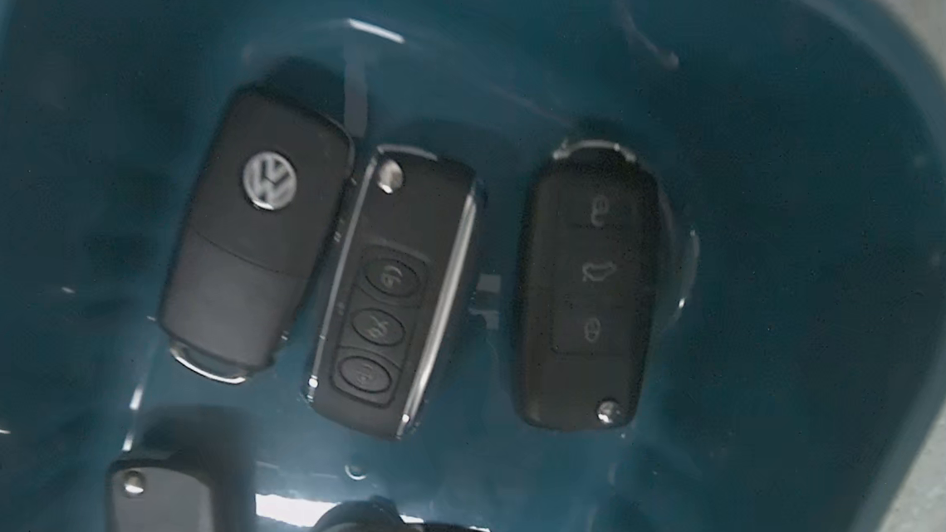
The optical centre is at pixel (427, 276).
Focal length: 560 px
how far is the smooth black car key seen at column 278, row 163 from the camera along each axis (x forward, y left, z up)? give three numbers in metres.
(0.133, 0.032, 0.031)

